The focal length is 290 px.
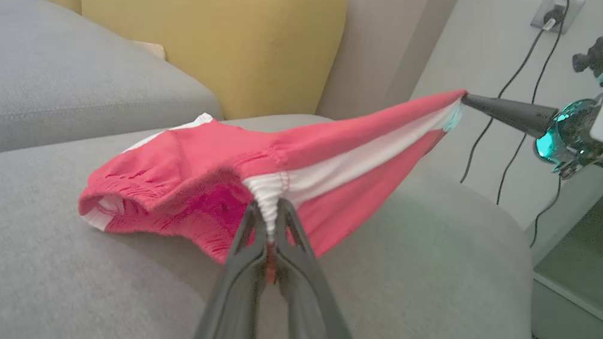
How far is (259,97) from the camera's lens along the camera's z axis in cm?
74.7

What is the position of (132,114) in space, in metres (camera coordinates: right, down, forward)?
(-0.320, -0.105, 0.527)

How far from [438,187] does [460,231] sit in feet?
0.407

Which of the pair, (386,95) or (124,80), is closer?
(124,80)

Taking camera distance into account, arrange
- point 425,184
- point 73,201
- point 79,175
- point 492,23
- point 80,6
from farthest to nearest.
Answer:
point 80,6 → point 492,23 → point 425,184 → point 79,175 → point 73,201

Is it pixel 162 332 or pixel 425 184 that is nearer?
pixel 162 332

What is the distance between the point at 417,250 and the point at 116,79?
0.599 meters

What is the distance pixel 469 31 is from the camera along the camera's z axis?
0.956m

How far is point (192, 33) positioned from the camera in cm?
80.4

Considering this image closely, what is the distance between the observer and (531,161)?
2.952 ft

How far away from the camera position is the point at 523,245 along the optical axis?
18.10 inches

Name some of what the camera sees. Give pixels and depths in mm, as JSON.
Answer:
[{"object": "yellow backrest", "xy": [220, 26], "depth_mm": 740}]

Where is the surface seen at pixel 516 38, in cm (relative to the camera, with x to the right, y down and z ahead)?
(60.9, -37.4, 89.6)

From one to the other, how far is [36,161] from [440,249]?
43.2 centimetres

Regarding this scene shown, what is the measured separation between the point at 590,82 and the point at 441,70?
37.2cm

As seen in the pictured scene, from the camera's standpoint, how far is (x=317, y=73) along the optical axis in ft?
2.798

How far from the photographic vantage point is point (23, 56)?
485 millimetres

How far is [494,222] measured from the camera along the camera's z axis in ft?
1.568
